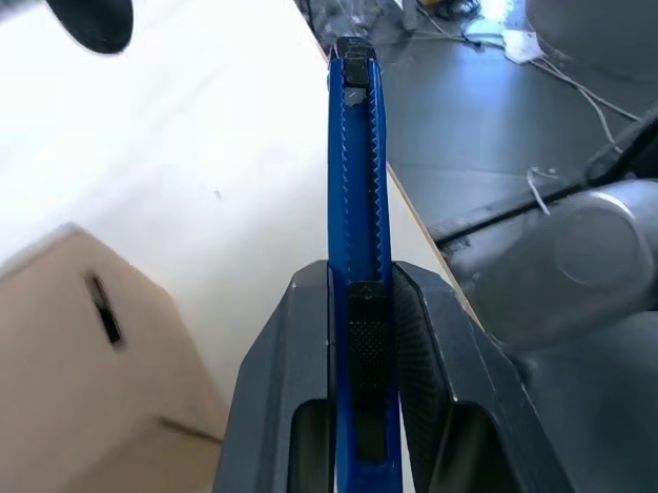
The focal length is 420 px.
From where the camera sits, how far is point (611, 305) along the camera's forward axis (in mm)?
299

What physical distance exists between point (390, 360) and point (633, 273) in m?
0.272

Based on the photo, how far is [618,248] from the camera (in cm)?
28.3

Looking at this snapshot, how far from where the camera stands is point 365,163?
0.108 metres

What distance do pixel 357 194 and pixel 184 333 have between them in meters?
0.140

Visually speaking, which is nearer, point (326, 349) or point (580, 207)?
point (326, 349)

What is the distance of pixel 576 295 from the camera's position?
31.5 centimetres

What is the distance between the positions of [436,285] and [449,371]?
2.3 cm

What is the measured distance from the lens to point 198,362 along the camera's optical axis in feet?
0.640

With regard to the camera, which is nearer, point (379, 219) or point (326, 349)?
point (326, 349)

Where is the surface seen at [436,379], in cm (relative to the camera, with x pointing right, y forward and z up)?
(1.6, 6.1, -2.0)

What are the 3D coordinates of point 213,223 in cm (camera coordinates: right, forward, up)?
(-6.8, 24.6, 1.4)

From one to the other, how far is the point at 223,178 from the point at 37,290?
13.5 cm

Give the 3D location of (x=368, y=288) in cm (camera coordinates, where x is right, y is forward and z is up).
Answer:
(0.8, 8.9, -0.9)

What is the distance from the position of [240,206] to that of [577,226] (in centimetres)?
24.4

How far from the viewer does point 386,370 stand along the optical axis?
0.286 feet

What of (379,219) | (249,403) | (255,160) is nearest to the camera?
(249,403)

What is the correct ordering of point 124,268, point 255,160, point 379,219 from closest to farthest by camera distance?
point 379,219, point 124,268, point 255,160

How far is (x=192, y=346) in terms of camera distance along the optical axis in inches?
7.92

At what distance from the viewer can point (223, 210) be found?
0.250 meters

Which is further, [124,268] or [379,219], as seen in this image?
[124,268]

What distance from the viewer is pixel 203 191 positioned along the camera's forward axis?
0.265m

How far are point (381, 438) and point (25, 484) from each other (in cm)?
10.2
